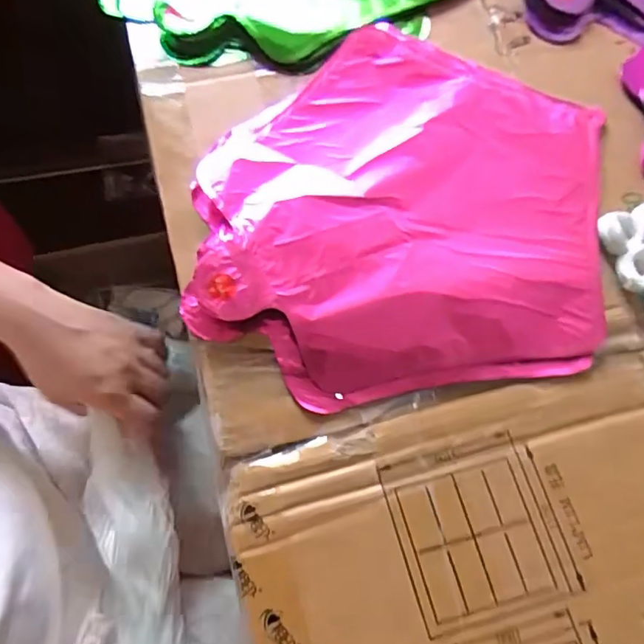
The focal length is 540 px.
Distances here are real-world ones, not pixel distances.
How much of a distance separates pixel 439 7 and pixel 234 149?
0.196 meters

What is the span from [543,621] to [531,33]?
38.4cm

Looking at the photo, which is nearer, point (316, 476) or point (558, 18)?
point (316, 476)

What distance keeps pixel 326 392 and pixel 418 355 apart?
54 millimetres

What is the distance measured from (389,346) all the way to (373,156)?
126 millimetres

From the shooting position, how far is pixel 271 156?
13.17 inches

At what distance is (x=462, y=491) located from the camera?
27.6cm

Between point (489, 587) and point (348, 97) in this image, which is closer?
point (489, 587)

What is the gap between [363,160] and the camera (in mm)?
339

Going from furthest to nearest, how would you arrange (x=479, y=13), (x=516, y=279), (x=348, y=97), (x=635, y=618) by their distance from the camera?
(x=479, y=13), (x=348, y=97), (x=516, y=279), (x=635, y=618)

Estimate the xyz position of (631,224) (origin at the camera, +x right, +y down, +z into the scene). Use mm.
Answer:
(187, -58, 337)

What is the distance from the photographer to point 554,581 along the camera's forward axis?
26.3cm

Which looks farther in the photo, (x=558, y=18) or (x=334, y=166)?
(x=558, y=18)

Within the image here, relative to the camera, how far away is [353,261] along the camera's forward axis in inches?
12.12

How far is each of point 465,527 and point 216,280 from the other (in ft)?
0.597

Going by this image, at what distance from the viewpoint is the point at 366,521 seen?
268 millimetres

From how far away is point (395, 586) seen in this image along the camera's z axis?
0.849 ft

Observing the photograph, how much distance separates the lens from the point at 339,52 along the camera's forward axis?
0.370 meters

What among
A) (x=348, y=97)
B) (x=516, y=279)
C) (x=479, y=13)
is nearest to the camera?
(x=516, y=279)

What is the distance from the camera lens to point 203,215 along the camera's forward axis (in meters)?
0.322

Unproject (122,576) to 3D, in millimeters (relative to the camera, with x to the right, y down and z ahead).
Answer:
(-143, 182, 375)

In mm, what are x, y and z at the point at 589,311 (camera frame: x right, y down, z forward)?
(150, -5, 311)

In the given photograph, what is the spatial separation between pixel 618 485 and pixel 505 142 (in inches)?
8.41
